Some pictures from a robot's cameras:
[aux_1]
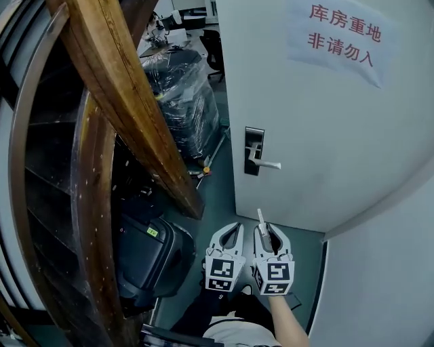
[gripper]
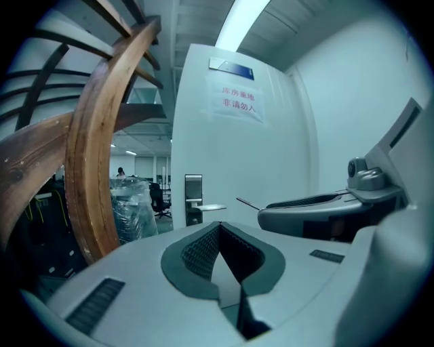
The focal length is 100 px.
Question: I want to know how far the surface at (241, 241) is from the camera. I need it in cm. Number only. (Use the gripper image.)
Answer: 6.8

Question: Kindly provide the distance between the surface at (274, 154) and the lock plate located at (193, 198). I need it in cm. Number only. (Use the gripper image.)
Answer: 46.6

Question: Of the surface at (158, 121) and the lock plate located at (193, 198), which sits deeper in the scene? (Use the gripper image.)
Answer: surface at (158, 121)

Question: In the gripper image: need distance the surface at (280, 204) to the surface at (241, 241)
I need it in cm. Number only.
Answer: 9.1

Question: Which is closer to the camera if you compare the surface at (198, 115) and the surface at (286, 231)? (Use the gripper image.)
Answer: surface at (286, 231)

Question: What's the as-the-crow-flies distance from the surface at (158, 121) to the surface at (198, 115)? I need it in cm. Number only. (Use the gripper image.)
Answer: 231.1

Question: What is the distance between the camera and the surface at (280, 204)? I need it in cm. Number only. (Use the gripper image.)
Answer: 12.6

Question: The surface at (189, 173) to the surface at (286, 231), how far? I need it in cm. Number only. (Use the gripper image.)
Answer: 37.7

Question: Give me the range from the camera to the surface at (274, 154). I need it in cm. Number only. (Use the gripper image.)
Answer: 50.9

